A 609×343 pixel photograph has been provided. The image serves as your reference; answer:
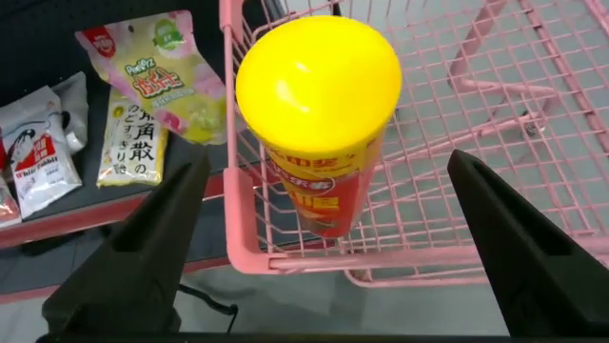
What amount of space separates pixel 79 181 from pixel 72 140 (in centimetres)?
7.8

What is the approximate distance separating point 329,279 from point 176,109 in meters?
0.655

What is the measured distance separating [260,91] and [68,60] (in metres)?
0.692

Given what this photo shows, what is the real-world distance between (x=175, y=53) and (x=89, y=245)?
92.0 centimetres

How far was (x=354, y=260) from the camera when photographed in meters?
0.198

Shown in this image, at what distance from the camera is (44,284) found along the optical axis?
102.2 cm

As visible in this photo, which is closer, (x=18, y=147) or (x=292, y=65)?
(x=292, y=65)

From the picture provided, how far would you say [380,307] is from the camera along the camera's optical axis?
0.836 m

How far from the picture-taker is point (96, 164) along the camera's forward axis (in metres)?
0.575

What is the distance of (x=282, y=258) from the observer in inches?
7.86

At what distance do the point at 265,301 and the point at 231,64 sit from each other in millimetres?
813

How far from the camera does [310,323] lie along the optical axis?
87.9cm

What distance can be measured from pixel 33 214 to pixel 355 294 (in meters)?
0.755

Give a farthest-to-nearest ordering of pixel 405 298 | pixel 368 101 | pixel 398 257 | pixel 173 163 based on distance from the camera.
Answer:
1. pixel 405 298
2. pixel 173 163
3. pixel 398 257
4. pixel 368 101

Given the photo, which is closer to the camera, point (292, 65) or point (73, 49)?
point (292, 65)

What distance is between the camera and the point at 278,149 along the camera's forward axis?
0.399ft

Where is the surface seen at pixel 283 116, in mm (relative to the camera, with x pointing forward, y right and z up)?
(116, -7, 20)

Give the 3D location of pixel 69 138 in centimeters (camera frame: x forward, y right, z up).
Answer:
(57.4, -43.0, 6.1)

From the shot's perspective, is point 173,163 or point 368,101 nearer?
point 368,101

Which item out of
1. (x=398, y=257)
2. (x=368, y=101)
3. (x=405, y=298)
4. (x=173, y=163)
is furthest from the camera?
(x=405, y=298)

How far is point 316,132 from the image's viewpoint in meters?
0.114

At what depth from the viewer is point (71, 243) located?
40.75 inches

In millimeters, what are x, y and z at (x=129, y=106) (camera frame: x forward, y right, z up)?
(563, -313, 119)
